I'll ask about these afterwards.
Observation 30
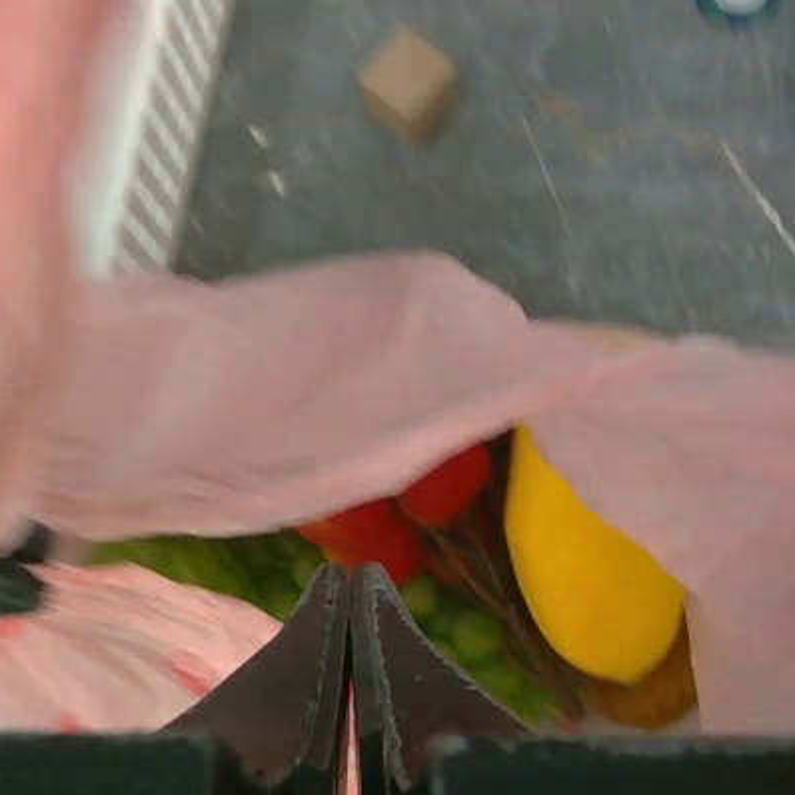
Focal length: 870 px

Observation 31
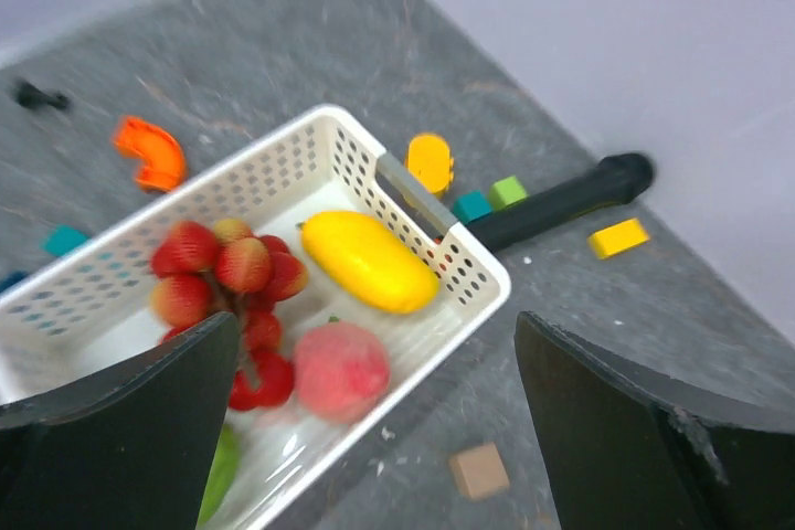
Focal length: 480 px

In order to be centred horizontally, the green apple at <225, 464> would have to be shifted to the right.
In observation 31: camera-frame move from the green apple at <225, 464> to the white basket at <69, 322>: 13 centimetres left, 8 centimetres up and 5 centimetres forward
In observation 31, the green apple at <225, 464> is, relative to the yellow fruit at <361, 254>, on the left.
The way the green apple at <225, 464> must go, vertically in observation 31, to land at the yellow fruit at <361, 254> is up.
